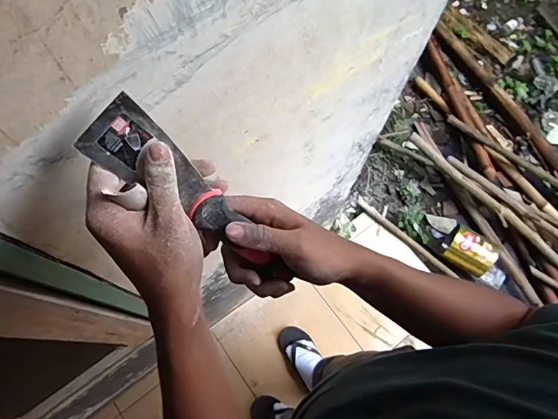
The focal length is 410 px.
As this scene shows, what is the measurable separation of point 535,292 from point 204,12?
1693 mm

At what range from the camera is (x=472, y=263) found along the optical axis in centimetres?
156.9

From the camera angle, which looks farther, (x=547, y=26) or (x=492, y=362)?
(x=547, y=26)

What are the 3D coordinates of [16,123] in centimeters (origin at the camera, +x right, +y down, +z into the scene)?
(-16.6, -5.4, 25.3)

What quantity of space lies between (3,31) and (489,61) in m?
2.32

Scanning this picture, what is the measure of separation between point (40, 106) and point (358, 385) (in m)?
0.36

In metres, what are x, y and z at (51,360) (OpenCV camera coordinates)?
(-0.456, 0.302, 0.801)

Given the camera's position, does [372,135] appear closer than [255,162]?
No

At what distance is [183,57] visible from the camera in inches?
11.80

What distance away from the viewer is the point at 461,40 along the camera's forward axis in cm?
210.3

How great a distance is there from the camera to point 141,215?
0.28m

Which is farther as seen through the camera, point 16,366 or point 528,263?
point 528,263

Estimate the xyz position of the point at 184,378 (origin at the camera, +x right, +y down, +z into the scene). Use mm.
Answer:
(-72, 128, 305)

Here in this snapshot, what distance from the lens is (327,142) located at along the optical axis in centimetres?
66.8

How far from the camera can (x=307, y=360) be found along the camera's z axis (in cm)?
144.5

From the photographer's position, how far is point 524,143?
1.89 metres

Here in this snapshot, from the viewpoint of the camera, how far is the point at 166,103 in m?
0.33

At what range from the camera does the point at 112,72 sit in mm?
268

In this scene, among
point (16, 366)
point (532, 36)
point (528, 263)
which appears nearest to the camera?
point (16, 366)

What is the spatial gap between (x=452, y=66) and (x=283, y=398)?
1718 mm

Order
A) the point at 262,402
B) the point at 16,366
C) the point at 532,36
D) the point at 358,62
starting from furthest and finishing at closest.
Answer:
1. the point at 532,36
2. the point at 262,402
3. the point at 16,366
4. the point at 358,62

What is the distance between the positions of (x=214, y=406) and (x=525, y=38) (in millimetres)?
2469

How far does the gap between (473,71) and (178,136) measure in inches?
81.61
